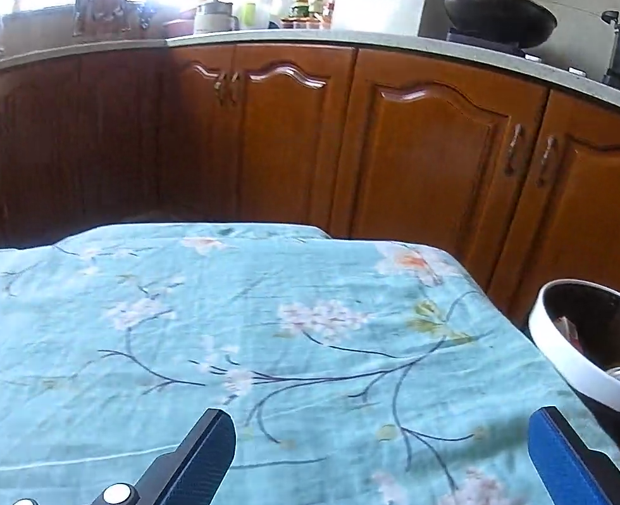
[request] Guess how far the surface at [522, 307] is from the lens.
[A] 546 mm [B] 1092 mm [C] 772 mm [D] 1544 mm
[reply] [C]
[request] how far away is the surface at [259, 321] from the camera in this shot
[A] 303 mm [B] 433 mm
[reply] [A]
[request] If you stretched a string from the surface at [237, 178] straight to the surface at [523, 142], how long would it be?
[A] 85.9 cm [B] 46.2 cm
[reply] [A]
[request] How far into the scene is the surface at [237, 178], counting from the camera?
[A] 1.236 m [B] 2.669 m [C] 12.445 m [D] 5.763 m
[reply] [A]
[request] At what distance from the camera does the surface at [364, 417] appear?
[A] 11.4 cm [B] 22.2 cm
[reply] [B]
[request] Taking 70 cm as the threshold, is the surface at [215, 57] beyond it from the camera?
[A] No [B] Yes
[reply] [B]
